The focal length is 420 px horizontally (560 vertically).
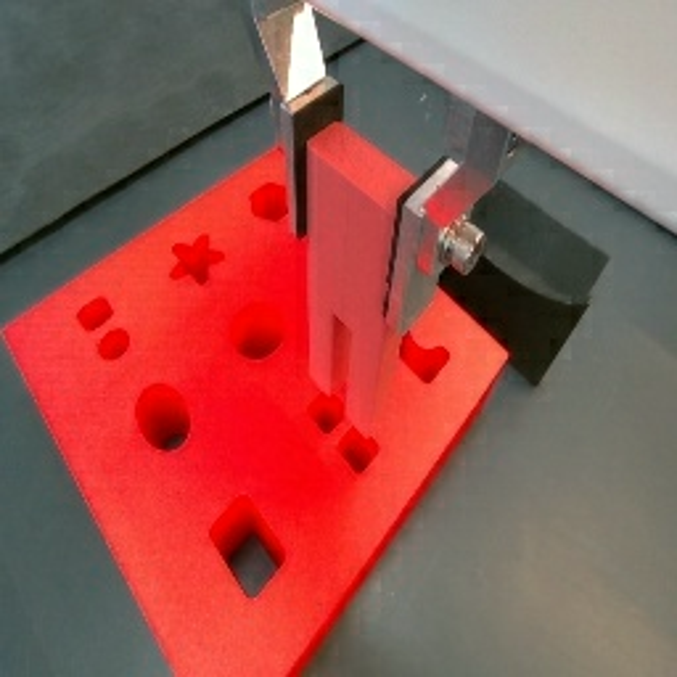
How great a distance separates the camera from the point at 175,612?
18.8cm

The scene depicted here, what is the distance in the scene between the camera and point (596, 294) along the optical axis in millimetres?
367

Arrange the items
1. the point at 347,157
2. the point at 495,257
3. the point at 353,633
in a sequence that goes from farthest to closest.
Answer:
the point at 495,257 → the point at 353,633 → the point at 347,157

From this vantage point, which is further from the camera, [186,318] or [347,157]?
[186,318]

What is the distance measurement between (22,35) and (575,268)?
1.579ft

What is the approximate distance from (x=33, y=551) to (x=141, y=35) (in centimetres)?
34.4

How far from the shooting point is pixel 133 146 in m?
0.392

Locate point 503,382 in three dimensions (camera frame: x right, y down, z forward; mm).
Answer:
(133, 24, 318)

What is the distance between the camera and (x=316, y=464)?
0.740 ft

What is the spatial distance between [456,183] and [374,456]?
0.157 meters

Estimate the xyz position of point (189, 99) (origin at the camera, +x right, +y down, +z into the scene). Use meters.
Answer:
(-0.144, -0.185, 0.419)

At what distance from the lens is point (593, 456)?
29.3 cm

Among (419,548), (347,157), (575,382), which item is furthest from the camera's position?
(575,382)

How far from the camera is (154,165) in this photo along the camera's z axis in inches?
16.07

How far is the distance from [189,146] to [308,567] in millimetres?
350

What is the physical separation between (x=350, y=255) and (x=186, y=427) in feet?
0.551

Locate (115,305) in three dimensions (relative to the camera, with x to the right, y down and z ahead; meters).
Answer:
(-0.139, -0.017, 0.265)

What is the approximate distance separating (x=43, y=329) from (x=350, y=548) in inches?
8.30

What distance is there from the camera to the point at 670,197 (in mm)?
62

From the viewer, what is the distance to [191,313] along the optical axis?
266mm

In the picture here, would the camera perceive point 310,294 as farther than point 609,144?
Yes

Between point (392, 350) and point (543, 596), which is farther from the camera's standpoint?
point (543, 596)

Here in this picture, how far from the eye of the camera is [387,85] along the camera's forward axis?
0.506 meters
